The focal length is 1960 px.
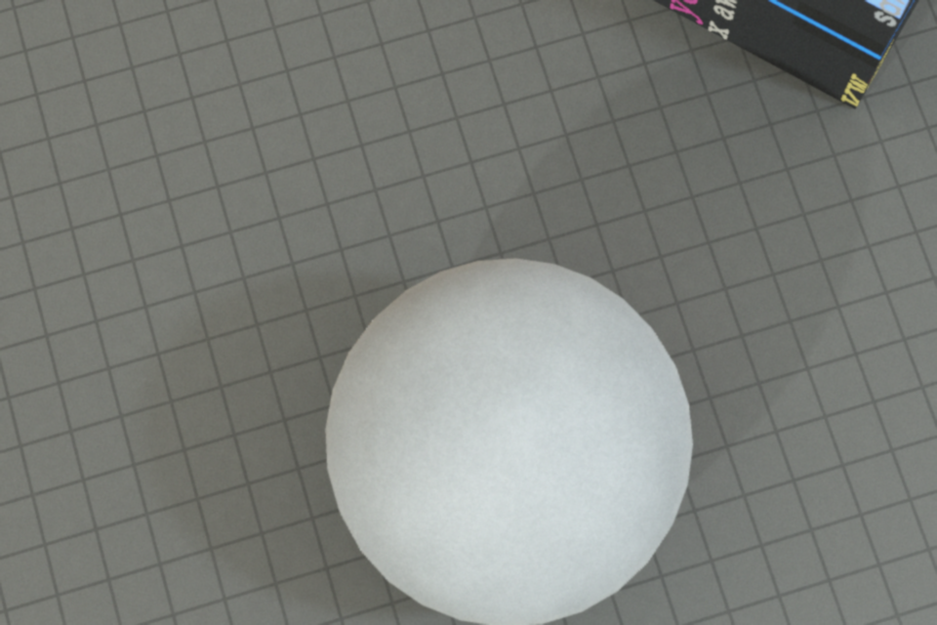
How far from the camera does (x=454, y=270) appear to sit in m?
0.35

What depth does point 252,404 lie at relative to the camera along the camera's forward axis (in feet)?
1.30

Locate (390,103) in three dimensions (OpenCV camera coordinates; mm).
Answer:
(-16, -44, 414)

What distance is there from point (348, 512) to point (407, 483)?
0.02 meters

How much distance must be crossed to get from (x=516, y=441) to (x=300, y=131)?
4.46 inches

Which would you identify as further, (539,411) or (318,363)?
(318,363)

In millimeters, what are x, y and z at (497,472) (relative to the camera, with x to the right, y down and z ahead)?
(5, 27, 326)

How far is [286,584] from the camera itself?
386mm

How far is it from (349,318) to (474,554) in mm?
84

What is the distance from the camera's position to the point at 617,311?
1.134 feet

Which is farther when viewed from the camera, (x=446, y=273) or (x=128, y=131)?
(x=128, y=131)

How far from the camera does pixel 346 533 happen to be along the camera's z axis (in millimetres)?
389

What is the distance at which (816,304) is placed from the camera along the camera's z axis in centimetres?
40.1

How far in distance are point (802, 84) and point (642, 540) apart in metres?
0.12

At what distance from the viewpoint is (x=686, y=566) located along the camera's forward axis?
386mm

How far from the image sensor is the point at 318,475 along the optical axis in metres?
0.39

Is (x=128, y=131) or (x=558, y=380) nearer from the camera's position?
(x=558, y=380)
